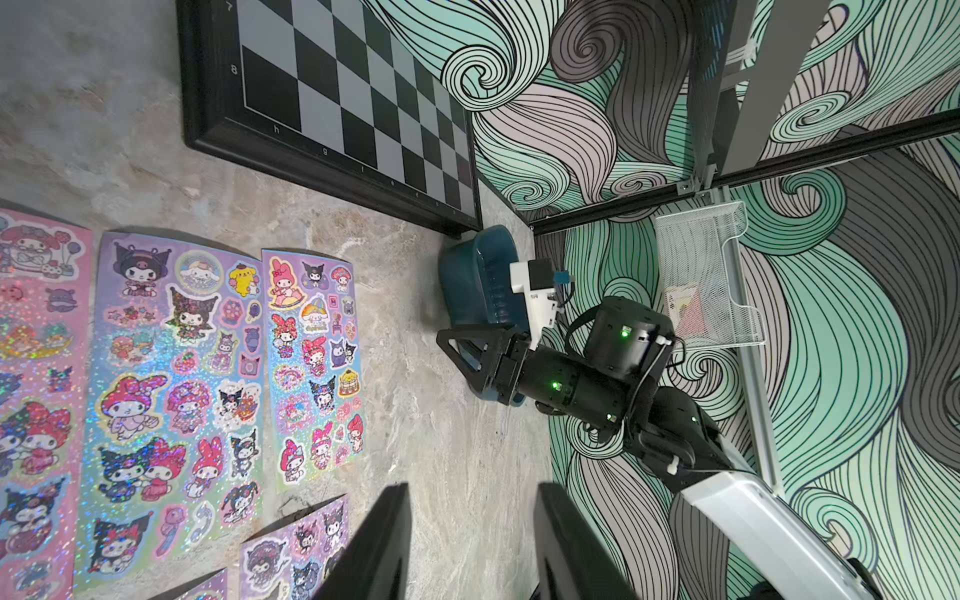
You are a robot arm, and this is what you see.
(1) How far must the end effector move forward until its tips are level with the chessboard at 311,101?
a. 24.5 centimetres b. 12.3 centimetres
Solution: a
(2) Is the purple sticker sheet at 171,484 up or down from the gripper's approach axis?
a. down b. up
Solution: a
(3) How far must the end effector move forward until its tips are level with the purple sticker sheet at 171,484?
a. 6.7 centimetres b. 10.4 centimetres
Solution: a
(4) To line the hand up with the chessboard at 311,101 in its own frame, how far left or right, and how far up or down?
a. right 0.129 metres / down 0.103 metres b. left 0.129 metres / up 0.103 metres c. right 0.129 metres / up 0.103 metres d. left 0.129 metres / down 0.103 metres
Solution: b
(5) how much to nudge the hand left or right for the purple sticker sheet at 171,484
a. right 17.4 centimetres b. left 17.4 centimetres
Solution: b
